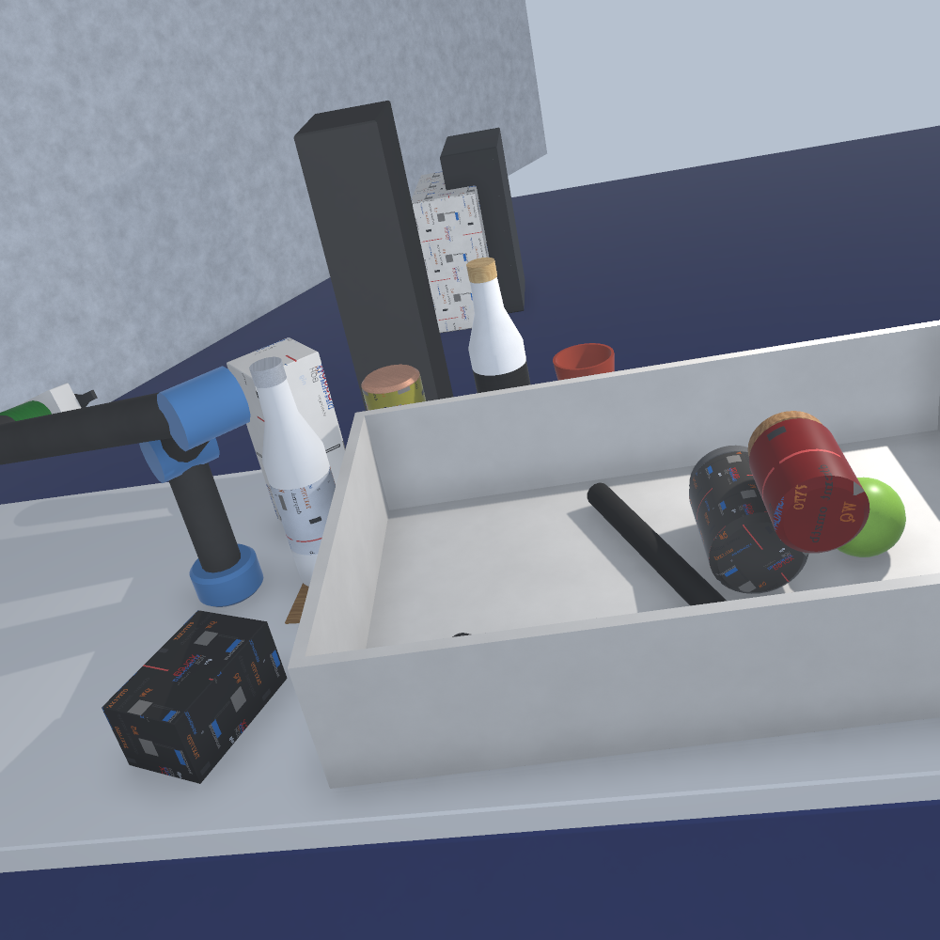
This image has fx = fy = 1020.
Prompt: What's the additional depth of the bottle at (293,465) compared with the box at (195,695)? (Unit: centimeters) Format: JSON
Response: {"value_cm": 14.2}

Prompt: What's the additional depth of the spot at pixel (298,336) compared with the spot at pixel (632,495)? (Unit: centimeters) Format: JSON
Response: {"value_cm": 302.4}

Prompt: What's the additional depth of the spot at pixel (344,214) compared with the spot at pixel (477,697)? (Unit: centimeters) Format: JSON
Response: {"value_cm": 155.7}

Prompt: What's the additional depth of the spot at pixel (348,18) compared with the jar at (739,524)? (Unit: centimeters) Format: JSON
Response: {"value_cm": 366.9}

